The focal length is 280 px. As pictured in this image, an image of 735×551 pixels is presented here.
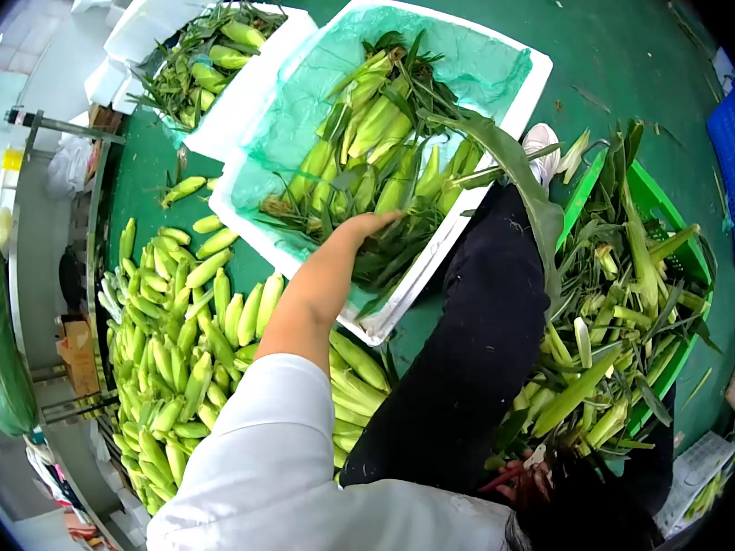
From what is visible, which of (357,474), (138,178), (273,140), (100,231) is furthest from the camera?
(100,231)

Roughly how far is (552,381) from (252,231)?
59.4cm

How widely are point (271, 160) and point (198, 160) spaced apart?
2.145ft

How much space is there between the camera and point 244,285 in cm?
86.2

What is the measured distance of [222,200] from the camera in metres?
0.498

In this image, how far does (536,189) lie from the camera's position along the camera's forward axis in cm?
32.0

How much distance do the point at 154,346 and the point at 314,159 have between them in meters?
0.824

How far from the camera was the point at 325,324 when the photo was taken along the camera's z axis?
339 millimetres

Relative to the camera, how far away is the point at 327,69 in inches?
19.51

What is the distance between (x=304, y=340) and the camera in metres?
0.293

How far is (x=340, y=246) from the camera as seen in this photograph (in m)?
0.450

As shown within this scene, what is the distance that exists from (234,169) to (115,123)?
1879 millimetres

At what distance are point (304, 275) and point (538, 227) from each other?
1.006 ft

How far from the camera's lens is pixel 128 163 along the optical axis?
1117mm

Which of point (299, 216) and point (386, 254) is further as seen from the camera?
point (299, 216)

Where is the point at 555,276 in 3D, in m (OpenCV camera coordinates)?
(0.258, 0.003, 0.324)

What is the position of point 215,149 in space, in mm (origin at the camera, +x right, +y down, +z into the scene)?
(-325, -274, 502)

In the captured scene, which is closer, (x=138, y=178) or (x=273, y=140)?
(x=273, y=140)

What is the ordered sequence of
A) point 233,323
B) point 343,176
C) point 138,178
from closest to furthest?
point 343,176
point 233,323
point 138,178

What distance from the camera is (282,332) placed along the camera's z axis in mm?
282

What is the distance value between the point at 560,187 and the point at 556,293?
0.434 m

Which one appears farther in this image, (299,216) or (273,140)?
(299,216)

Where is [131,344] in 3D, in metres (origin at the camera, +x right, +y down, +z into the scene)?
(-0.991, 0.301, 0.856)
